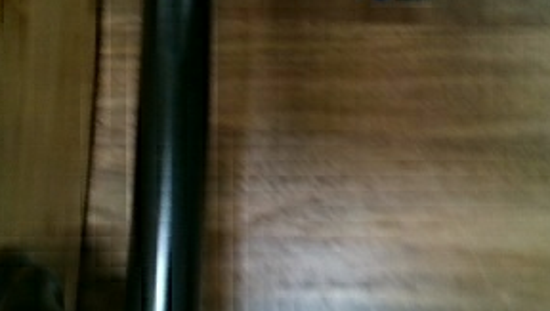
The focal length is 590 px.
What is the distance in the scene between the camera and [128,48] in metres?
0.25

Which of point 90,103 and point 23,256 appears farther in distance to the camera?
point 90,103

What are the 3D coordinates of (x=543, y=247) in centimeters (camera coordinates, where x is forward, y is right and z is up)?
(22.6, 10.2, -3.5)

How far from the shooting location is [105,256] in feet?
0.77

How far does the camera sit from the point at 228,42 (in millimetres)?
244

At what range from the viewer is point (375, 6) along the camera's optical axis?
0.791 ft

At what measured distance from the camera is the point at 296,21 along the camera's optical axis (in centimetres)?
24.3

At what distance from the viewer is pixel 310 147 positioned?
0.24 m

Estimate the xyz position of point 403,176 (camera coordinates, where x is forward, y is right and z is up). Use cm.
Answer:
(23.3, 5.1, -0.8)

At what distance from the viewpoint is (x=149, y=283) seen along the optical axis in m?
0.17

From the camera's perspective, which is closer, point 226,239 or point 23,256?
point 23,256

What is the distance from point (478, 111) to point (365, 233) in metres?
0.07

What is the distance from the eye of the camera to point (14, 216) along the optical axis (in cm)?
18.1

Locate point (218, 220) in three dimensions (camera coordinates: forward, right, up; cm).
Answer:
(23.6, -2.2, -2.6)

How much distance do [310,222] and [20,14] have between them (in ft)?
0.42

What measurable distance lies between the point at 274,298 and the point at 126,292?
7.7 cm

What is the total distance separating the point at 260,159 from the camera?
0.780 ft

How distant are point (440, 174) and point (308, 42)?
0.07 metres

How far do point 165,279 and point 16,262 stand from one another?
44mm

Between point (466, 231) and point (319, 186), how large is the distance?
0.194ft

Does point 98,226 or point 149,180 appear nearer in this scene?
point 149,180
